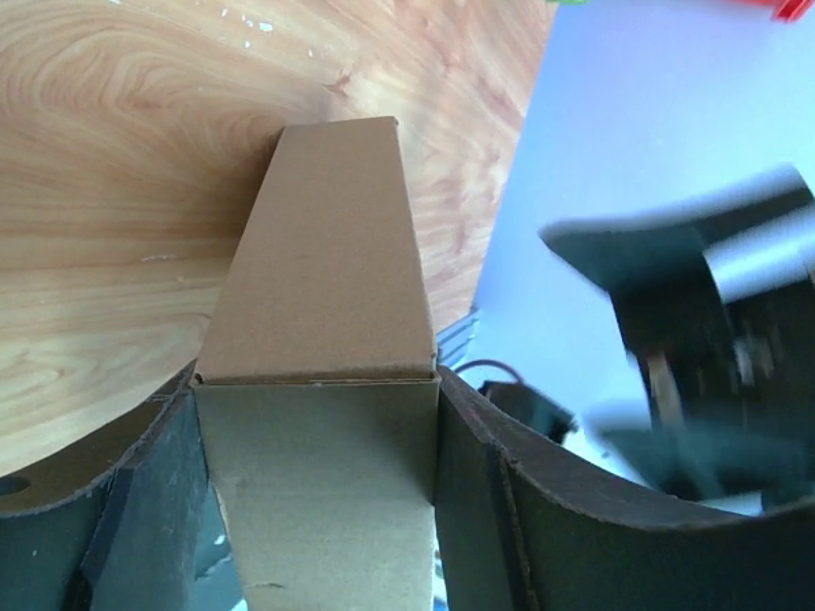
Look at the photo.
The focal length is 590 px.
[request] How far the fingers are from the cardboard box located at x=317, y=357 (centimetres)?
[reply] 3.0 centimetres
